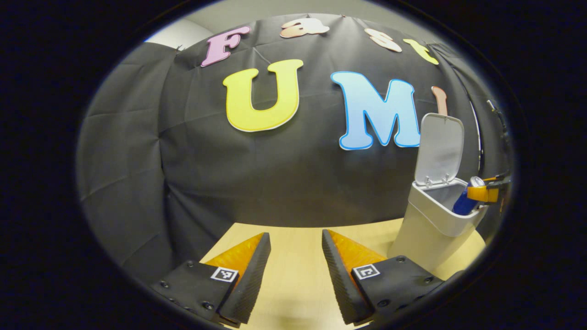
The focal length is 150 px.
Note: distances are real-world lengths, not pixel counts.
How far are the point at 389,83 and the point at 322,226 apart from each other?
0.762 metres

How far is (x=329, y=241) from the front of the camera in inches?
4.67

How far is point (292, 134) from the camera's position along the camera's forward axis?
0.505 meters

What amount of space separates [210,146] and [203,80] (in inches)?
15.51

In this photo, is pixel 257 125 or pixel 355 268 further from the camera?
pixel 257 125

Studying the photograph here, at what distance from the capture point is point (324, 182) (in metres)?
0.539

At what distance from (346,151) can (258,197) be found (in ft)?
1.331

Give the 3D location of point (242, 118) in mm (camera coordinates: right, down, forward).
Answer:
(-198, -226, 501)

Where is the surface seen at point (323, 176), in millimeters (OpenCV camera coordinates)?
(107, 25, 532)

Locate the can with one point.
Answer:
[464, 201]

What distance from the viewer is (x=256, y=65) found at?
0.449 metres

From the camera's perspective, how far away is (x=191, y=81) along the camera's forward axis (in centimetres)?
48.1

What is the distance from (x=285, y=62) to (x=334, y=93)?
0.251 metres

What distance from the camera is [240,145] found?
0.534 m

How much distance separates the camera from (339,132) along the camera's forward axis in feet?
1.571

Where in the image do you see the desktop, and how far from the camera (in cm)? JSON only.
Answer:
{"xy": [293, 238], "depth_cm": 54.7}

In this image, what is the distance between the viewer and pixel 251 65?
1.480 feet

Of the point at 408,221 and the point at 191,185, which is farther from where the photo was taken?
the point at 191,185
